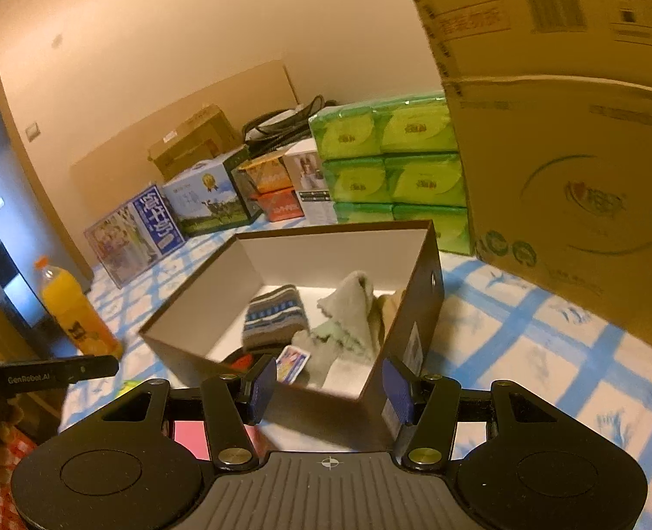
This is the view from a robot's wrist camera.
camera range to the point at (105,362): 9 inches
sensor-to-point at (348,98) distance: 55 inches
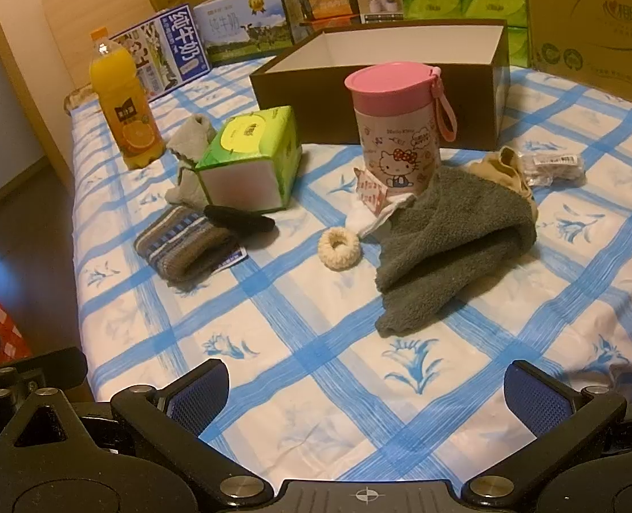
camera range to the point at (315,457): 11 inches
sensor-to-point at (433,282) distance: 13 inches
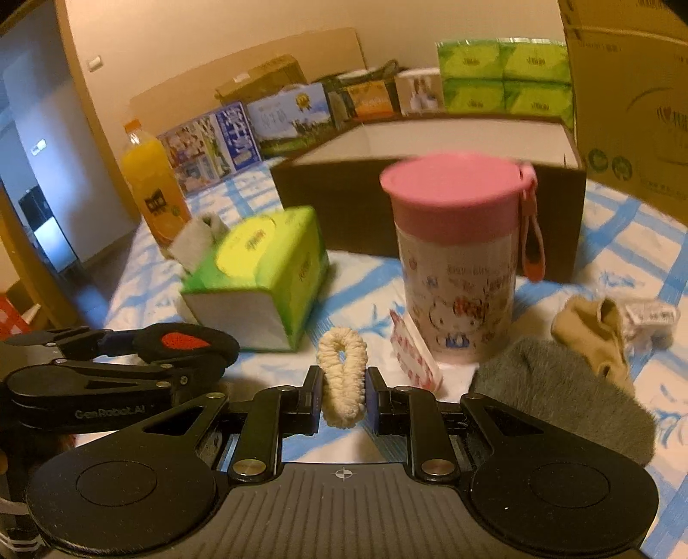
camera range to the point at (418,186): 7 inches
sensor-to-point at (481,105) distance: 19 inches
